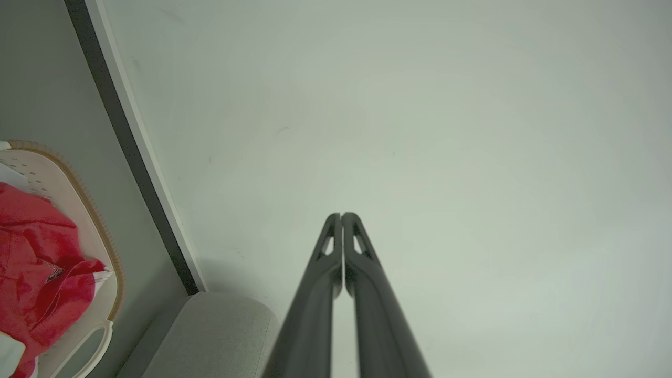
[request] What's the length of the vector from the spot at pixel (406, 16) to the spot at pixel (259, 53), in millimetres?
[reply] About 271 mm, straight-line.
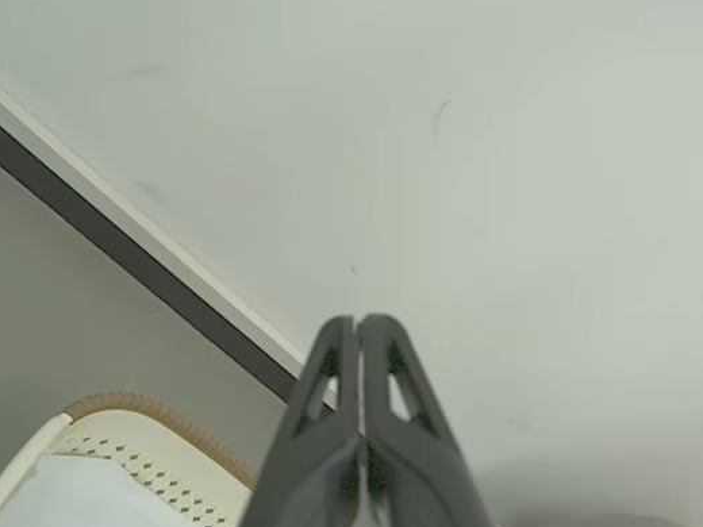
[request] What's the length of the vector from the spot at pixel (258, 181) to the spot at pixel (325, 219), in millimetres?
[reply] About 75 mm, straight-line.
